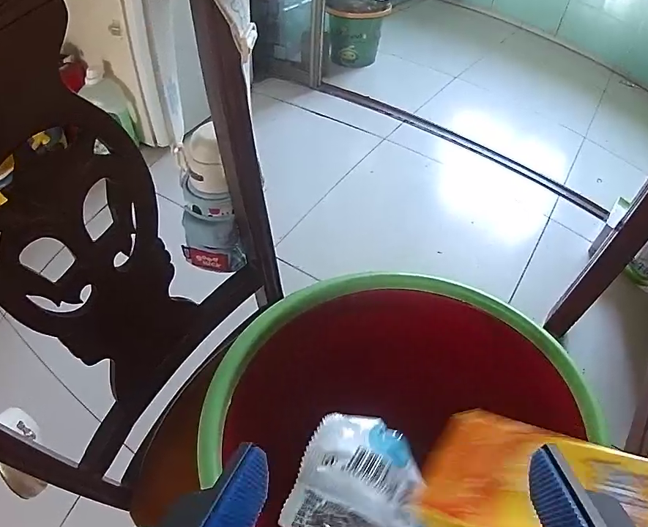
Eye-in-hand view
> camera to pixel (x=580, y=92) distance pls
[feet] Return JSON.
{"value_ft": 5.9}
> camera-to-pixel (x=638, y=65) minus camera-to-pixel (x=616, y=201) in feet? Return JSON.
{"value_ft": 2.1}
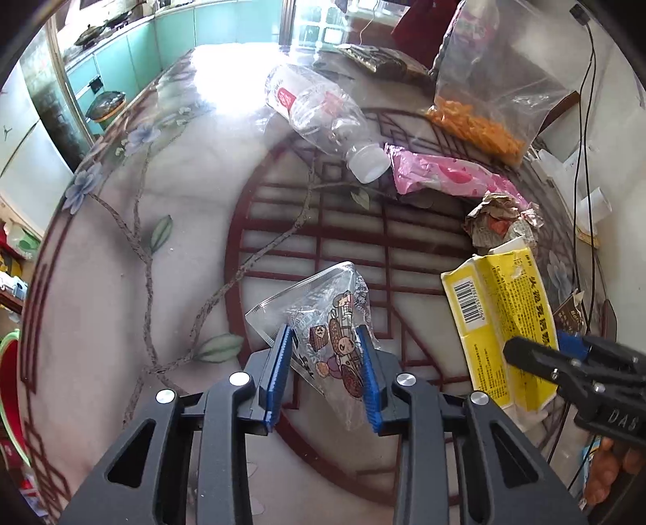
> camera to pixel (x=491, y=201) distance pls
[feet] Return JSON.
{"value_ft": 0.5}
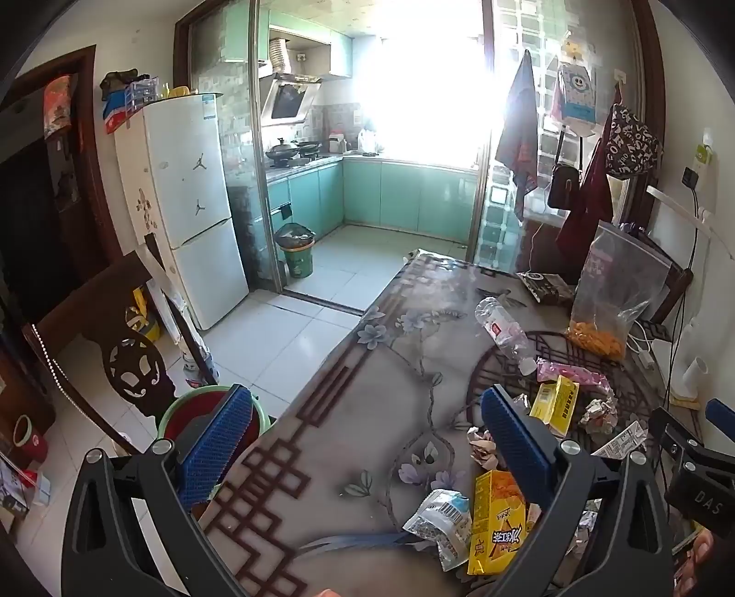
> camera to pixel (x=131, y=241) distance pls
[feet] Return JSON.
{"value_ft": 4.6}
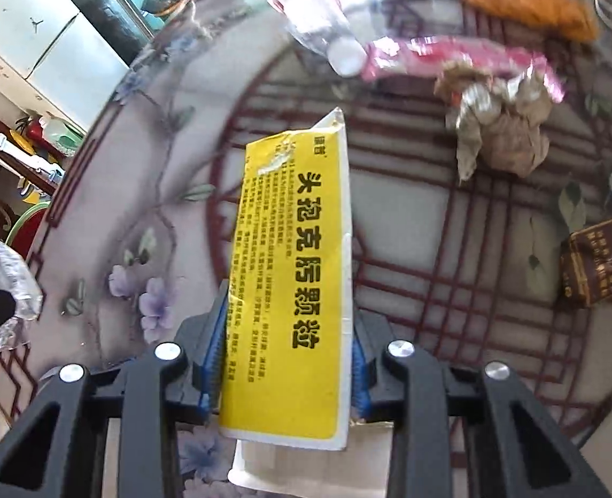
> camera to pixel (x=362, y=234) distance pls
[feet] Return JSON.
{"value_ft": 0.7}
